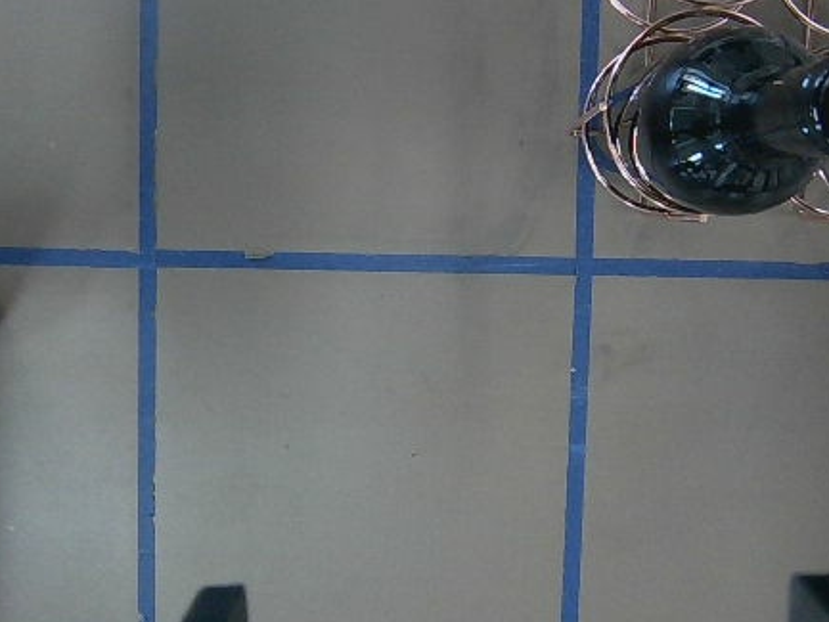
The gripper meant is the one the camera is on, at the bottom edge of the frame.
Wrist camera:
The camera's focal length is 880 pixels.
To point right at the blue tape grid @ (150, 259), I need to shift 18 cm to the left and 3 cm up.
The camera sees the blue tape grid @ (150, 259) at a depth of 50 cm.
